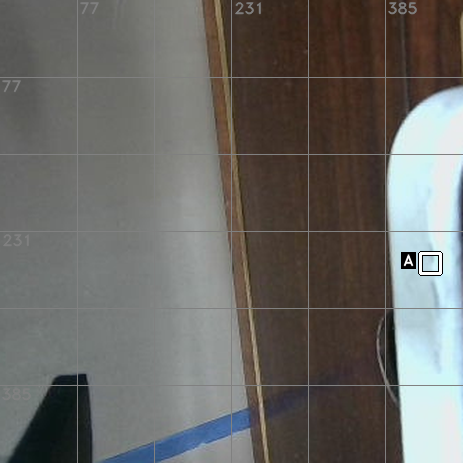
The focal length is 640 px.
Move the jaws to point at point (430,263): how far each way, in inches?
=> 1.0 inches right and 1.6 inches up
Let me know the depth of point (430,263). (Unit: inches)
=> 4.8 inches
